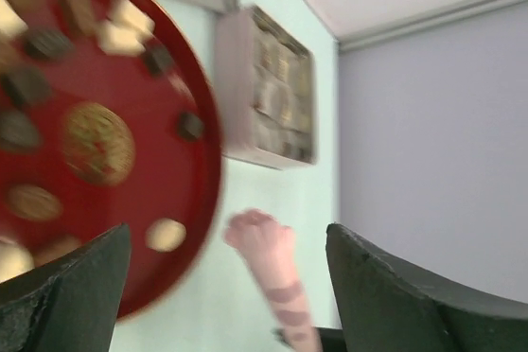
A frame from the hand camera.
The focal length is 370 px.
If you covered the half of the photo that does show the part of the red plate near (x=172, y=183), which half would stay visible, right or left?
1. right 2. left
=> 1
For the part of the red plate near (x=172, y=183) to be deleted by the crop, which half of the frame should be trimmed off, left or right?
1. left 2. right
=> 1
